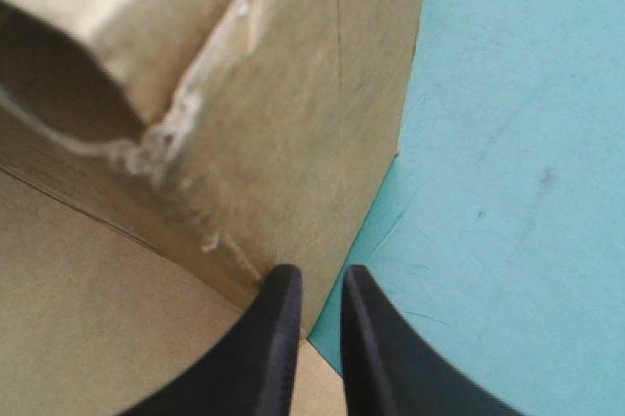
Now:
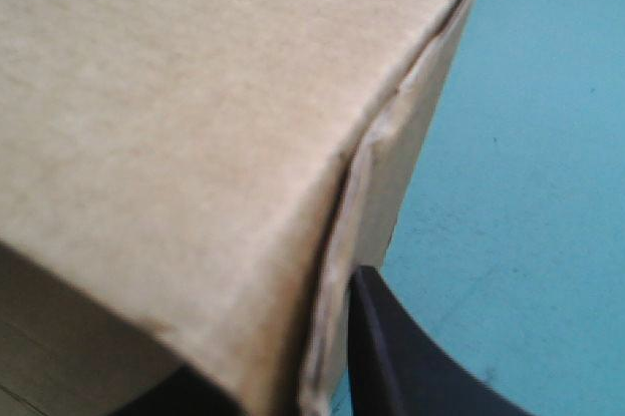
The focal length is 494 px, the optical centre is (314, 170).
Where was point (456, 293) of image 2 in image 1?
[512, 104]
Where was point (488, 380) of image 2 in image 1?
[546, 179]
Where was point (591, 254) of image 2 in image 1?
out of view
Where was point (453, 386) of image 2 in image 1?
on the gripper
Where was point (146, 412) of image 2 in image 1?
on the gripper
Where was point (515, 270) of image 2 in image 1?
[572, 75]
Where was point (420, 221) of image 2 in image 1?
[472, 39]
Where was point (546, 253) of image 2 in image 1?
[605, 55]
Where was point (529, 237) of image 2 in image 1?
[587, 41]
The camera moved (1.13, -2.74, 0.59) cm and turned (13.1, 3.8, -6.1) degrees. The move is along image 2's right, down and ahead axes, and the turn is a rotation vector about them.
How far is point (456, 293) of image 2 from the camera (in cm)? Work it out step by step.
Same point in image 1: (512, 104)
Lens distortion: small
With the camera's turn undone = (512, 104) rotated by (-13.1, -3.8, 6.1) degrees = (475, 237)
Parallax in y = 237 − 293 = -56 px
Pixels from centre = 237 − 170 = 67 px
Depth = (focal length × move down − pixels from centre × move ahead) / parallax = (494 × (-2.74) − 67 × 0.59) / (-56) = (-1353.56 − 39.53) / (-56) = -1393.09 / (-56) = 24.9 cm
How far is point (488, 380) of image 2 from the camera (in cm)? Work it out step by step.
Same point in image 1: (546, 179)
Lens distortion: small
With the camera's turn undone = (546, 179) rotated by (-13.1, -3.8, 6.1) degrees = (506, 316)
Parallax in y = 316 − 380 = -64 px
Pixels from centre = 316 − 170 = 146 px
Depth = (focal length × move down − pixels from centre × move ahead) / parallax = (494 × (-2.74) − 146 × 0.59) / (-64) = (-1353.56 − 86.14) / (-64) = -1439.7 / (-64) = 22.5 cm
